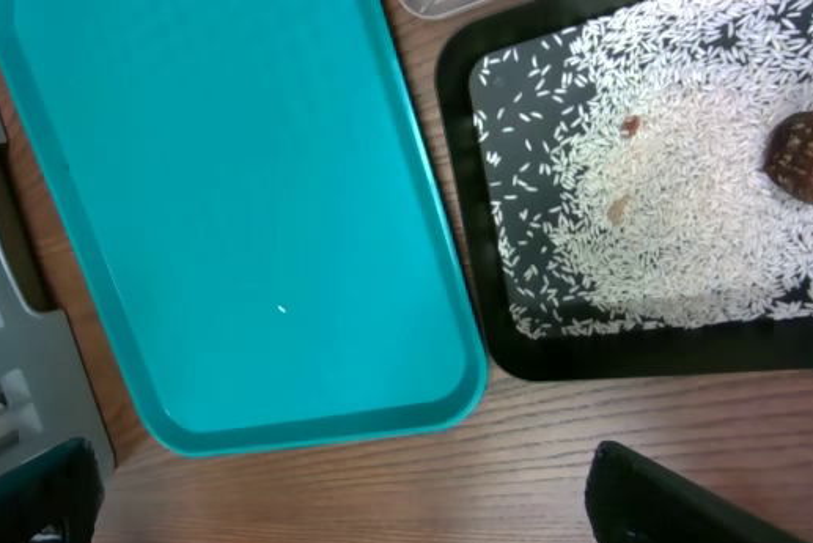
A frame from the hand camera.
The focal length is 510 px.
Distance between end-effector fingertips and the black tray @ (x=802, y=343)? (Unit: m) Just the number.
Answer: 0.273
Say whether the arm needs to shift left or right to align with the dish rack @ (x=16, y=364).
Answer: left
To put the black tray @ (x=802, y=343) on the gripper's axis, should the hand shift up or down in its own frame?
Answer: down
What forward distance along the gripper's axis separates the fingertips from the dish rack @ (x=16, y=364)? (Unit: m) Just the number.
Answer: 0.283
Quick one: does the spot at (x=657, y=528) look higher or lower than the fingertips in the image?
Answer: lower
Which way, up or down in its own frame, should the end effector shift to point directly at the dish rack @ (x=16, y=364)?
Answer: down
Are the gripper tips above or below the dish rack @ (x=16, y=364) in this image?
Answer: below
